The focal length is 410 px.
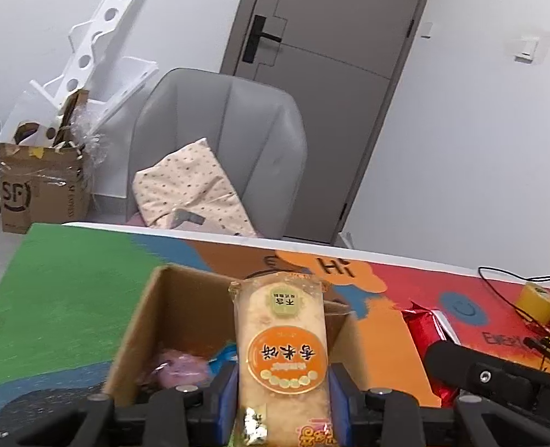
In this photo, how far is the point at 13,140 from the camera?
1.441m

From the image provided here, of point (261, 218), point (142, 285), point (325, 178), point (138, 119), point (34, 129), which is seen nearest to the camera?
point (142, 285)

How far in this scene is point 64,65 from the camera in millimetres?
1594

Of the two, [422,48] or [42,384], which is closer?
[42,384]

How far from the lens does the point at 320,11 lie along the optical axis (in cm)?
174.9

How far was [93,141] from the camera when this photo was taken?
1561 mm

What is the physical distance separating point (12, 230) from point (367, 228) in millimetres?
1717

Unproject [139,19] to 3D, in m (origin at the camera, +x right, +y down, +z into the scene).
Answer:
(-0.598, -0.928, 1.599)

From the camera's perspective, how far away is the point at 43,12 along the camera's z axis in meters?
1.451

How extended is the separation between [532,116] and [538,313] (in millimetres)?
819

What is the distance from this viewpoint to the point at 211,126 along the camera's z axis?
108.7cm

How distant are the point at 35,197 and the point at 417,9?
2004 millimetres

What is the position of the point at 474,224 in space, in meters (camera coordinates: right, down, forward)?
(0.699, -0.012, 1.320)

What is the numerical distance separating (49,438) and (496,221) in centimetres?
139.6

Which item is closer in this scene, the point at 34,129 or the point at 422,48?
the point at 34,129

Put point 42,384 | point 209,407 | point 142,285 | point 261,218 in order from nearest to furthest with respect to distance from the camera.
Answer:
1. point 209,407
2. point 42,384
3. point 142,285
4. point 261,218

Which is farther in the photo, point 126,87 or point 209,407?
point 126,87

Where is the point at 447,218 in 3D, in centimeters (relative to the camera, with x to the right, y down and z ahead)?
(65.6, -3.2, 146.8)

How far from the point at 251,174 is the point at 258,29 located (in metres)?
0.981

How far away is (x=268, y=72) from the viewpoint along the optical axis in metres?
1.848

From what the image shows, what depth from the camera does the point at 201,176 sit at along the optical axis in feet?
3.426

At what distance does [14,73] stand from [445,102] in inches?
75.98

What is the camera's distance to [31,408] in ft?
0.806
